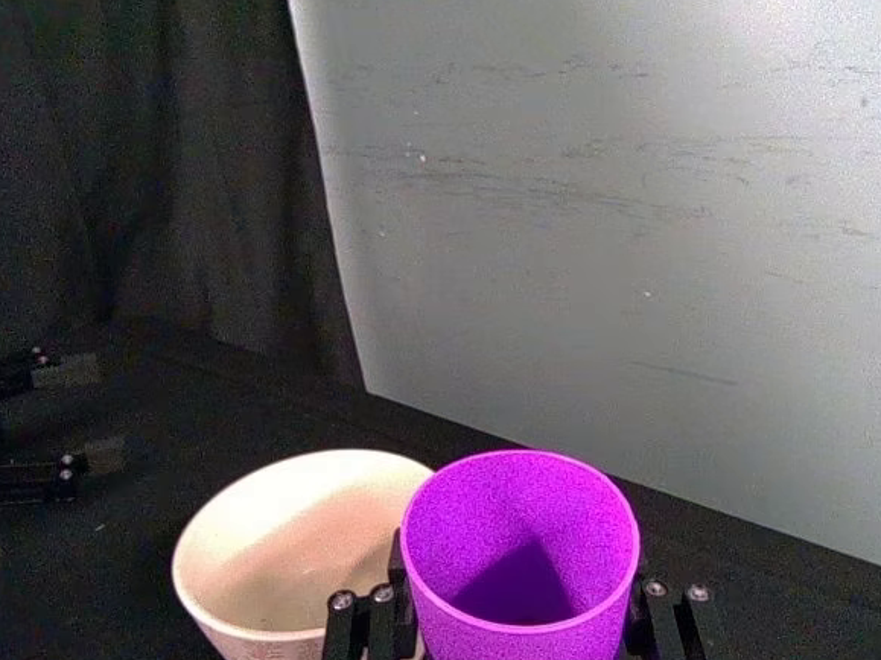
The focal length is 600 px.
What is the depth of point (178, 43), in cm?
76.9
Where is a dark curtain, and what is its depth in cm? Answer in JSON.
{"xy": [140, 160], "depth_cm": 79.1}
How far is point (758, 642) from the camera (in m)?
0.311
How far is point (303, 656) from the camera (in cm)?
23.5
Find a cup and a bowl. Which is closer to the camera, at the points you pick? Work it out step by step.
Cup: at (519, 558), depth: about 16.0 cm
Bowl: at (292, 555), depth: about 33.9 cm
Depths: 16.0 < 33.9
Answer: cup
